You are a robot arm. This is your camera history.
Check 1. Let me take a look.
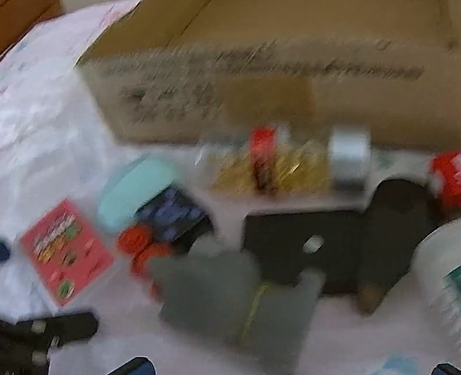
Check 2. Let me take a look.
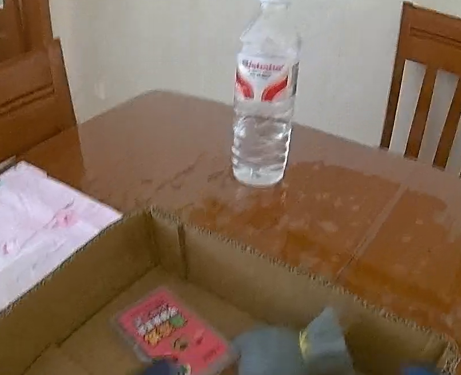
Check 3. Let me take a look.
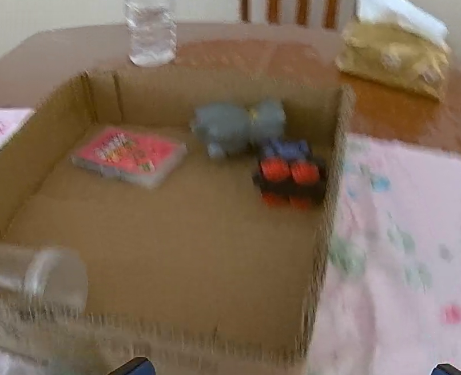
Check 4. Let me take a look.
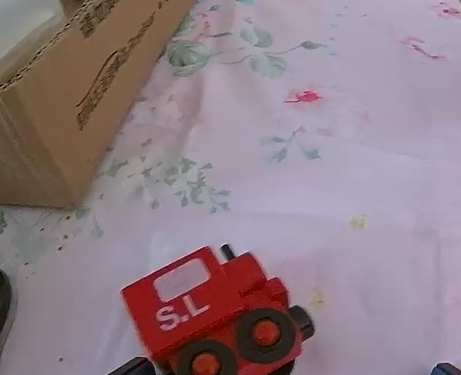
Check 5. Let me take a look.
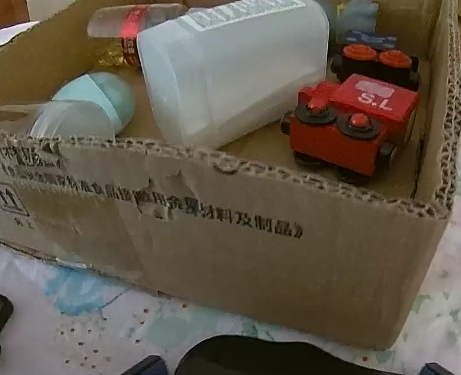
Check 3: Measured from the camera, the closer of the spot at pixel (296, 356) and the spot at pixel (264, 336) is the spot at pixel (296, 356).
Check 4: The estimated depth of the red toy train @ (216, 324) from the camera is 4.6 inches.
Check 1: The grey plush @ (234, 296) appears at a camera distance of 6.6 inches.
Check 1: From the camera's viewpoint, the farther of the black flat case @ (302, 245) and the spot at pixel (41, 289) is the spot at pixel (41, 289).
